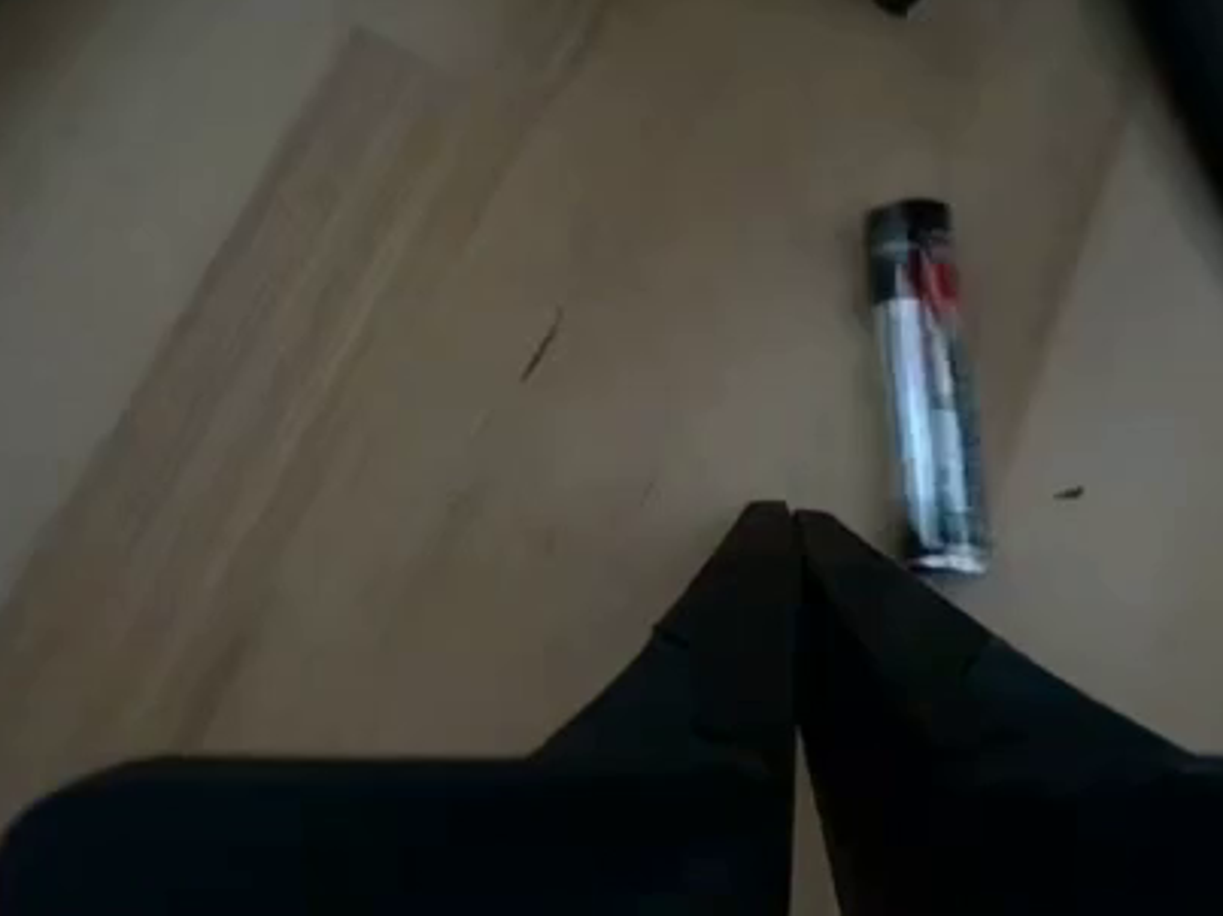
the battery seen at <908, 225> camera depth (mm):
108
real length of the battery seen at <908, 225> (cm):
4.0
